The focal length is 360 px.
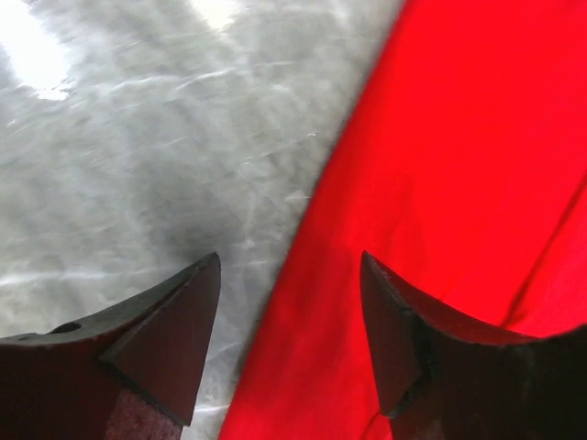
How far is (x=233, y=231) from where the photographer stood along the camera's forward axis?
0.492 ft

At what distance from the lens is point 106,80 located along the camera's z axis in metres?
0.118

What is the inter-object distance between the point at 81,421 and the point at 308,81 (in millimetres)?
124

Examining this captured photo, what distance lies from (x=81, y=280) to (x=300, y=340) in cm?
10.0

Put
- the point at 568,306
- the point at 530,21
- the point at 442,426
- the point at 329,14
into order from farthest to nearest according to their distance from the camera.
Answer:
1. the point at 568,306
2. the point at 530,21
3. the point at 329,14
4. the point at 442,426

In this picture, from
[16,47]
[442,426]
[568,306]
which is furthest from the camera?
[568,306]

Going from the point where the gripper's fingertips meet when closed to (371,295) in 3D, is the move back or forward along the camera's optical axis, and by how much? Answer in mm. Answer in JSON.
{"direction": "back", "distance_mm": 29}

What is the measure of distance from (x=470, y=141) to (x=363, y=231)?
65 mm

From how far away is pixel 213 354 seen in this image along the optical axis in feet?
0.549

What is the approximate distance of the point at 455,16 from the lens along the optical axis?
0.463 feet

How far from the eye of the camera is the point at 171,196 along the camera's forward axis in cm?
13.7

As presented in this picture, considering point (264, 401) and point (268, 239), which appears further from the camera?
point (264, 401)

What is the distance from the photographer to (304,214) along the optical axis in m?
0.157

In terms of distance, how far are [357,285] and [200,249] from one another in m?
0.077

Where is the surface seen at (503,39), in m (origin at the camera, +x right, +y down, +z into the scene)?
(0.087, -0.076, 0.152)

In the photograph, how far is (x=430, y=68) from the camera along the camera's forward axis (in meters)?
0.146

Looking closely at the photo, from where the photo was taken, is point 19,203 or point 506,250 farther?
point 506,250

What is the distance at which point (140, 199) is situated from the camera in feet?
0.441

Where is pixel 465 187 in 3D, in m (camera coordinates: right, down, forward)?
(0.080, -0.015, 0.174)

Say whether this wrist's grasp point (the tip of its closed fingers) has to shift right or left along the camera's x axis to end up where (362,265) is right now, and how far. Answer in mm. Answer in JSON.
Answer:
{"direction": "right", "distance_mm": 29}

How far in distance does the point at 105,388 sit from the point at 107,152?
8.8 cm

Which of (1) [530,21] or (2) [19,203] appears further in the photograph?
(1) [530,21]

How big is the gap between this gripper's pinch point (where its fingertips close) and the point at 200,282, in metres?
0.041

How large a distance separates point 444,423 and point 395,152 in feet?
0.370

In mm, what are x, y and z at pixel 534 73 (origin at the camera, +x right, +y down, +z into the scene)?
(107, -66, 163)

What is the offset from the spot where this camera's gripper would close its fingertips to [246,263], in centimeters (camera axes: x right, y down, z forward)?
(-1.8, 0.1, 0.7)

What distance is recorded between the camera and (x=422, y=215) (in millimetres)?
173
